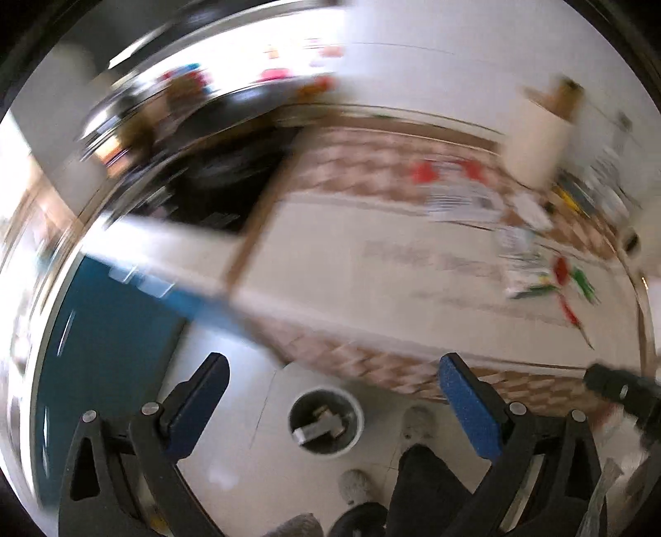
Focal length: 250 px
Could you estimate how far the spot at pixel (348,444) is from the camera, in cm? Maybe 66.4 centimeters.
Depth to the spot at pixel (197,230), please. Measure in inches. Roughly 17.4 inches from the viewpoint.
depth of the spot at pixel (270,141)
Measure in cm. Depth: 48.6 centimeters.
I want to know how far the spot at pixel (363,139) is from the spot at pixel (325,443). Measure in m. It's about 0.942 meters.
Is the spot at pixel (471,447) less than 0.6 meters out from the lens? no
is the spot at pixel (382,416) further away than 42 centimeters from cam yes
